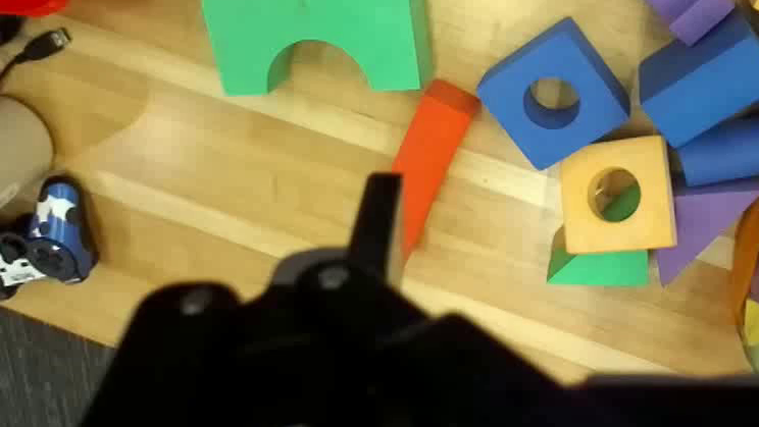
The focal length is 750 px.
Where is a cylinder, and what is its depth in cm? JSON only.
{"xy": [742, 150], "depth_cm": 48.7}
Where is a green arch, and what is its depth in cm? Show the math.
Location: (321, 23)
Endpoints: (210, 46), (427, 30)
Apparent size = √((427 − 210)² + (46 − 30)²) = 218 px
Real size ≈ 15.6 cm
Distance from the camera = focal length × real size ÷ apparent size = 750 × 15.6 ÷ 218 = 53.7 cm
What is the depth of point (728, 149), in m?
0.49
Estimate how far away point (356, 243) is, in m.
0.13
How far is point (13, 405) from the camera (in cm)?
237.0
